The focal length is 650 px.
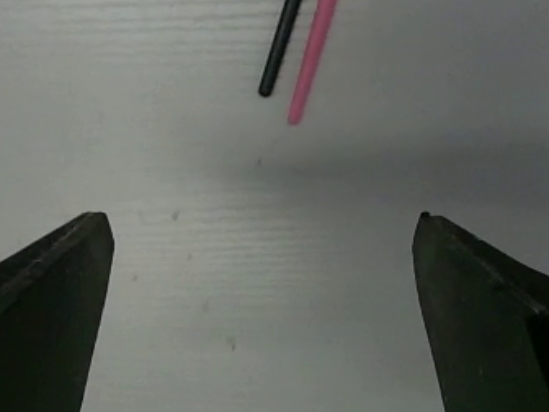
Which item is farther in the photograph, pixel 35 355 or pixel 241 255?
pixel 241 255

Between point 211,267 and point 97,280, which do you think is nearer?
point 97,280

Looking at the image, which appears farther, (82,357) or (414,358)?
(414,358)

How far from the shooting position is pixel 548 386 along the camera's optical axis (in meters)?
0.082

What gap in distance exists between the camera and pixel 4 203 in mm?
231

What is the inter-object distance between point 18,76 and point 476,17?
0.505 ft

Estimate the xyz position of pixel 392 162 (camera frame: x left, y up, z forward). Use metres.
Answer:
(-0.039, 0.015, 0.213)

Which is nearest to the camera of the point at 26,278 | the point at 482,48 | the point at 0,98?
the point at 26,278

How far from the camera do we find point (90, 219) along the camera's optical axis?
140 mm

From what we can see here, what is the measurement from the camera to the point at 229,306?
0.764 ft

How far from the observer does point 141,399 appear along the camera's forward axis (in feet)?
0.809

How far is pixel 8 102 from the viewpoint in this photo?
0.221 metres

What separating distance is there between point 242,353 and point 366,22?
12.4cm

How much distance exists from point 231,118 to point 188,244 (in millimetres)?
47

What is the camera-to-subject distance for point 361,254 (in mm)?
223

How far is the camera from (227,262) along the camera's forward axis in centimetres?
22.8

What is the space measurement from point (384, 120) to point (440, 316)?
0.306 ft

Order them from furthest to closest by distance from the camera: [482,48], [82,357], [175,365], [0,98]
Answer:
1. [175,365]
2. [0,98]
3. [482,48]
4. [82,357]

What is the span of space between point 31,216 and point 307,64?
0.113 meters

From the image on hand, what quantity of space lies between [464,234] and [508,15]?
4.00 inches

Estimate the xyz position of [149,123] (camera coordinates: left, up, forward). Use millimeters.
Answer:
(43, 28, 218)

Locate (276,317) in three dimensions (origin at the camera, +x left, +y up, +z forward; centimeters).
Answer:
(-0.1, -3.9, 23.2)

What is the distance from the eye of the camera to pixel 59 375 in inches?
4.61
